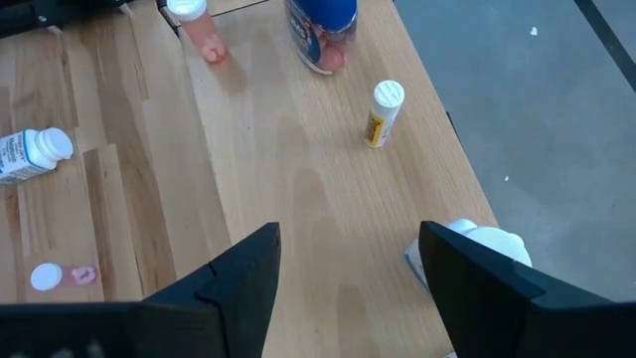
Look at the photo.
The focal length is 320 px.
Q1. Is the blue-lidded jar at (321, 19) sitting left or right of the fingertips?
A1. left

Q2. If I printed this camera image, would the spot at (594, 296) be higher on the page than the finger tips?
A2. no

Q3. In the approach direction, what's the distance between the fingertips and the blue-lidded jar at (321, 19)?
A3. 13 centimetres

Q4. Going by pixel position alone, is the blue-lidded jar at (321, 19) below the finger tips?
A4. no

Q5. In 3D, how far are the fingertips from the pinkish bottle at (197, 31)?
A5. 22 centimetres

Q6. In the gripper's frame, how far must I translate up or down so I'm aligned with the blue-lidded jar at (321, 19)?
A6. up by 8 centimetres

